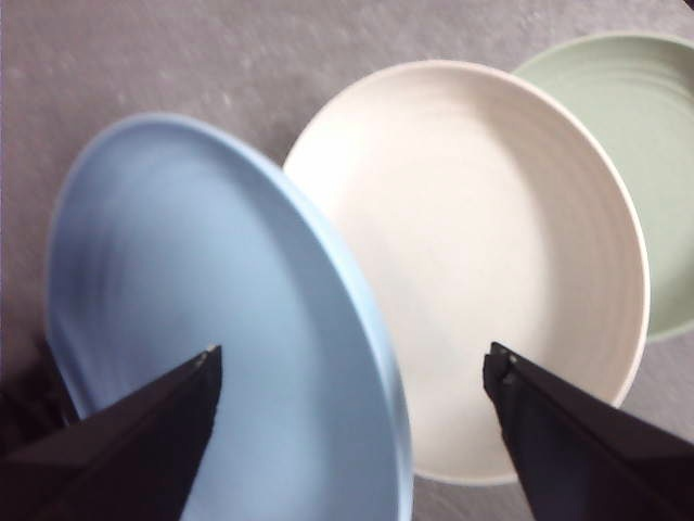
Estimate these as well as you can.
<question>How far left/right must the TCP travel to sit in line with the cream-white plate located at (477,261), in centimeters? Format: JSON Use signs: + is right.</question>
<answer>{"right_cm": 6.0}</answer>
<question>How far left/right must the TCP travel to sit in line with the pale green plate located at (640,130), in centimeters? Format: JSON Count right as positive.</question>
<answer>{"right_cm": 18.9}</answer>
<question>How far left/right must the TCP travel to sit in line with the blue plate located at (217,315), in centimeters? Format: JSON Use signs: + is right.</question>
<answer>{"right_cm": -5.4}</answer>
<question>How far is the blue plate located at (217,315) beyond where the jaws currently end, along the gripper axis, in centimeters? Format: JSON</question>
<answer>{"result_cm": 6.0}</answer>
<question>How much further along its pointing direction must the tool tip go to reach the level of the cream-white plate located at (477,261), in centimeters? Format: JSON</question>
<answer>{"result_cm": 11.0}</answer>
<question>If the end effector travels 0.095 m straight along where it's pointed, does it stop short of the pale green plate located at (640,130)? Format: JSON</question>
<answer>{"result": true}</answer>
